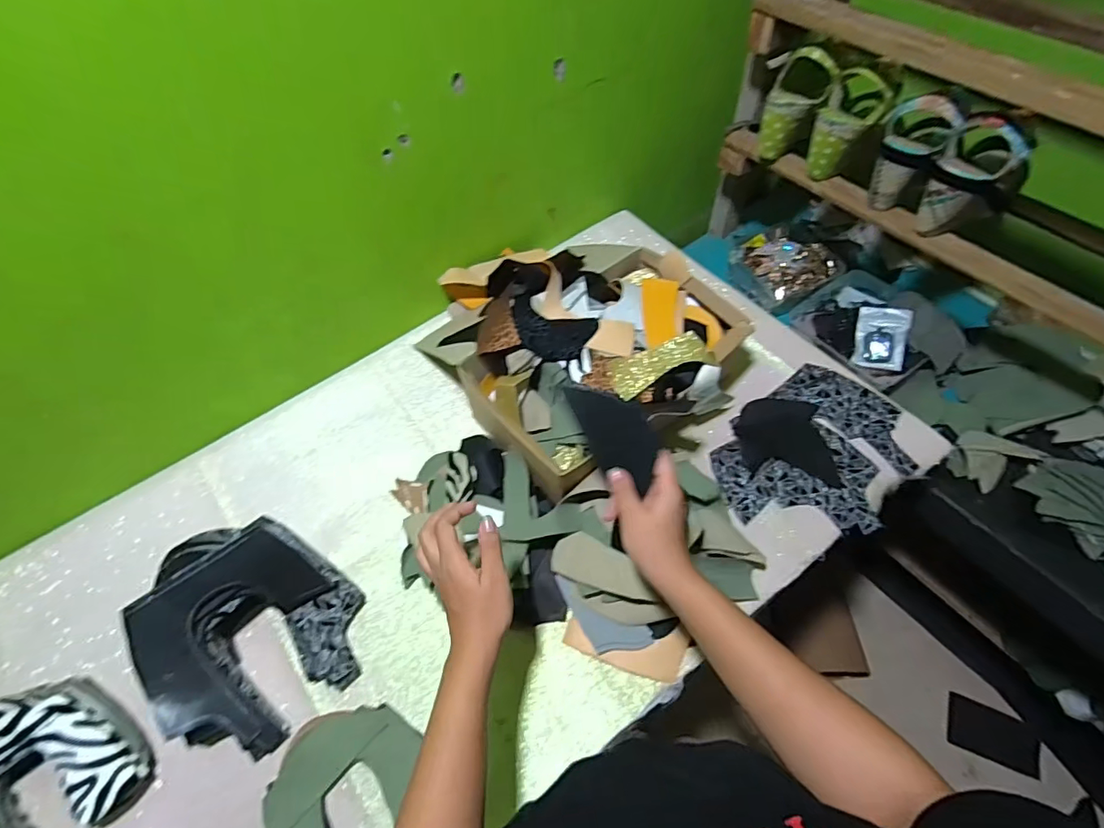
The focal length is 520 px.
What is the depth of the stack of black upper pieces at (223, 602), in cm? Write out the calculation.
Opposite edges: (121, 612), (359, 612)
True size parallel to the image plane: about 24.6 cm
Size in pixels = 359 - 121 = 238 px
Depth = focal length * true size / size in pixels = 520 * 24.6 / 238 = 53.7 cm
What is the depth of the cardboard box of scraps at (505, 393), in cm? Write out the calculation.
Opposite edges: (480, 427), (684, 260)
True size parallel to the image plane: about 34.1 cm
Size in pixels = sqrt((684 - 480)^2 + (427 - 260)^2) = 264 px
Depth = focal length * true size / size in pixels = 520 * 34.1 / 264 = 67.2 cm
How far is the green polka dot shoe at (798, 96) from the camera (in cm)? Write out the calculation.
Opposite edges: (824, 48), (759, 159)
True size parallel to the image plane: about 18.9 cm
Size in pixels = sqrt((824 - 759)^2 + (159 - 48)^2) = 129 px
Depth = focal length * true size / size in pixels = 520 * 18.9 / 129 = 76.2 cm
